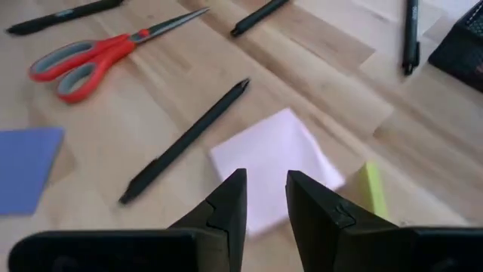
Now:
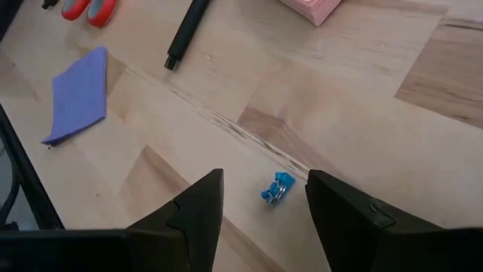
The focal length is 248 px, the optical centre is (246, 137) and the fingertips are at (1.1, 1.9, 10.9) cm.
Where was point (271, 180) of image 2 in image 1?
out of view
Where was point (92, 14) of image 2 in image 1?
[63, 89]
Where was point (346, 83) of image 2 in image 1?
out of view
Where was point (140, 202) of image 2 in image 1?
out of view
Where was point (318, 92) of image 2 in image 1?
out of view
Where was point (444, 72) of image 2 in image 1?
out of view
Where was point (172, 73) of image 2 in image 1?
[123, 207]
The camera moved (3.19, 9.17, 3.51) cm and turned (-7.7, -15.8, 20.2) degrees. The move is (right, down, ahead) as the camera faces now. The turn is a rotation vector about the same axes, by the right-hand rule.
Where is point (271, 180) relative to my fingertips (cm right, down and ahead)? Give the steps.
In image 1: out of view, so can't triangulate
Depth by eye ≈ 12.2 cm
Right of the camera = (x − centre x) × depth / focal length = (271 − 246) × 12.2 / 248 = 1.2 cm
Down from the camera = (y − centre y) × depth / focal length = (180 − 137) × 12.2 / 248 = 2.1 cm
Offset = (right, down, depth) − fingertips = (1.2, 2.1, 12.2) − (1.1, 1.9, 10.9) = (0.1, 0.2, 1.3) cm
Between the fingers? maybe
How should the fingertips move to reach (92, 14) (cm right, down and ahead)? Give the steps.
In image 1: (63, 89)
Lens distortion: small
With the camera's turn undone = (63, 89) rotated by (7.7, 15.8, -20.2) degrees = (140, 111)
Parallax in y = 111 − 14 = 97 px
Pixels from centre = 111 − 137 = -26 px
Depth = (focal length × move down − pixels from centre × move ahead) / parallax = (248 × 9.17 − (-26) × 3.51) / 97 = (2274.16 − (-91.26)) / 97 = 2365.42 / 97 = 24.4 cm
Right of the camera ≈ -15.4 cm
Down from the camera ≈ -12.3 cm
Offset = (right, down, depth) − fingertips = (-15.4, -12.3, 24.4) − (1.1, 1.9, 10.9) = (-16.5, -14.2, 13.5) cm
Between the fingers? no
